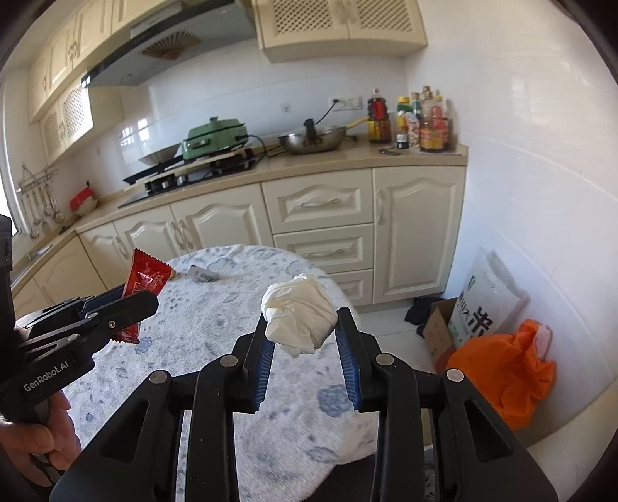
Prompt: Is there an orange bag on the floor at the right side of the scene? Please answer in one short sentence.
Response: Yes, there is an orange bag on the floor at the right.

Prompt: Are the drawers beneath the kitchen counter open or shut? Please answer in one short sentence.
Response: The drawers beneath the counter are shut.

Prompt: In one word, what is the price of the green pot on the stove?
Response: Unknown

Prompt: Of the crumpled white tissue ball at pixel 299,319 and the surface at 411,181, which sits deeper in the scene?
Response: the surface at 411,181

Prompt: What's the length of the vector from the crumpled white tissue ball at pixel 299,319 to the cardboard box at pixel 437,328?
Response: around 97 centimeters

